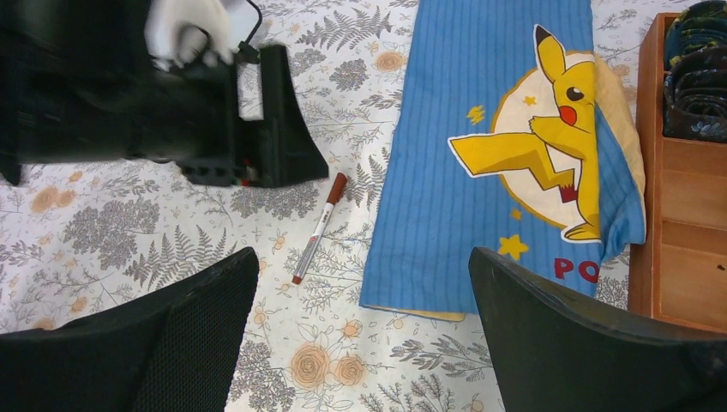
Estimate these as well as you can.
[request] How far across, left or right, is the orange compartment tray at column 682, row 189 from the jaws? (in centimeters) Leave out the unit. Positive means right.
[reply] 31.1
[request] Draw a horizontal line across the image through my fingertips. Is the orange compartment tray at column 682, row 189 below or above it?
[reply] Above
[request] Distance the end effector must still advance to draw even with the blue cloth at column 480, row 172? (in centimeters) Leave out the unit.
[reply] 21.4
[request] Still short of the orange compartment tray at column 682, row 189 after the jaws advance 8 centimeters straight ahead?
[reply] Yes
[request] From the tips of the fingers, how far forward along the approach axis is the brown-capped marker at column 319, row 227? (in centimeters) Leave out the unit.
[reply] 17.7
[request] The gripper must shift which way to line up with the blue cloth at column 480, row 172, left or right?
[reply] right
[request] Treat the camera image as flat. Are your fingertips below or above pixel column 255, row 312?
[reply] Above
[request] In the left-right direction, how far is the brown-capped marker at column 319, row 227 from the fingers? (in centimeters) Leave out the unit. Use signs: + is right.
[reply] -5.4
